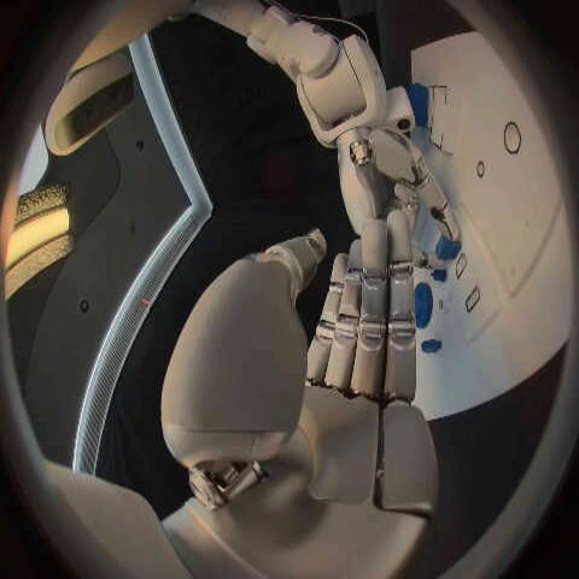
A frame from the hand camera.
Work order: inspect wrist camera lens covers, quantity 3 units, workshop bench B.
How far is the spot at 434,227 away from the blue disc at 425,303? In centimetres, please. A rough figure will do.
9 cm
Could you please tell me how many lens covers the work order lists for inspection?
The work order lists 3 units.
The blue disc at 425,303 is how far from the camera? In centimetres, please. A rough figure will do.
19 cm
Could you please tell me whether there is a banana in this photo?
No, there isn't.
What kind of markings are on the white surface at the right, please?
Dark outlined circles and rectangles
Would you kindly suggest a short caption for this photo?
Robot hands near a white work surface
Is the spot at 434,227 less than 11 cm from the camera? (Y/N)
N
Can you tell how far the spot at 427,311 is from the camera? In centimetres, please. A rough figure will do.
19 cm
